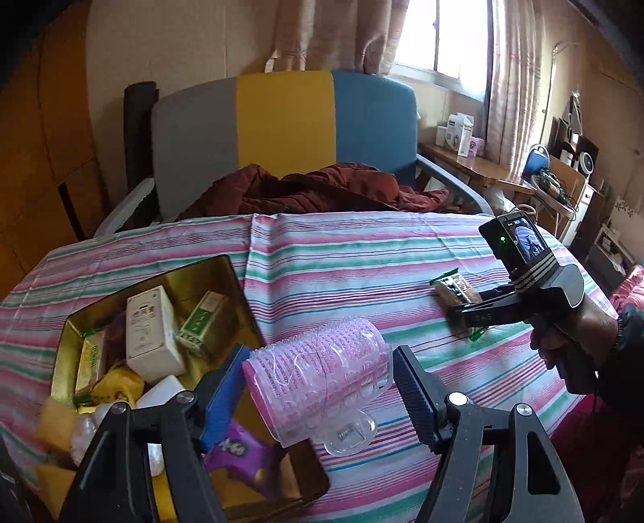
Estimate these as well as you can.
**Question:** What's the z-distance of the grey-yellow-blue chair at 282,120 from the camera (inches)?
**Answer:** ~31 in.

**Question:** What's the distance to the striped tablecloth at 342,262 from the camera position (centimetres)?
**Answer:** ~37 cm.

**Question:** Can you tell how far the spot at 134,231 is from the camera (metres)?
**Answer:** ~0.44 m.

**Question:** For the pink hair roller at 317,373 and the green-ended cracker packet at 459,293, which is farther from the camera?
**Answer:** The green-ended cracker packet.

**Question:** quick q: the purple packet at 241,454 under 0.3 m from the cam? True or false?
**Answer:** True.

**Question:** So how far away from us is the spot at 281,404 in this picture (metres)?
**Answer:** ~0.09 m.

